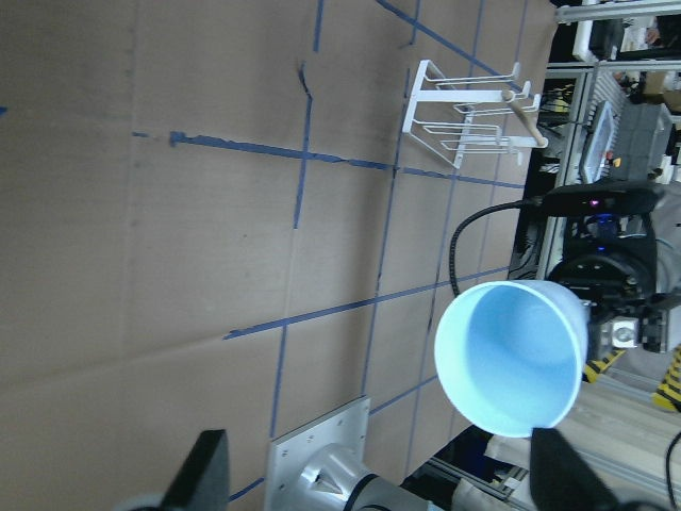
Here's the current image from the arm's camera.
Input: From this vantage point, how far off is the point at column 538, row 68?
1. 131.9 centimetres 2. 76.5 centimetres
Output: 1
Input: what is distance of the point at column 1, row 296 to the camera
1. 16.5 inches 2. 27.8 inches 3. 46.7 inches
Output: 1
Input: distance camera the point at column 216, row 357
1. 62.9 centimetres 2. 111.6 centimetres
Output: 1
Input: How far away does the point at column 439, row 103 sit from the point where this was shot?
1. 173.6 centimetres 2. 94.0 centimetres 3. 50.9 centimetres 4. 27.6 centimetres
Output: 2
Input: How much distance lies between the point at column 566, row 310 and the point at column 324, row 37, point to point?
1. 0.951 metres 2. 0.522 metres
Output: 2
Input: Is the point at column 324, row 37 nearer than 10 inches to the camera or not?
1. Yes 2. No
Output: 2
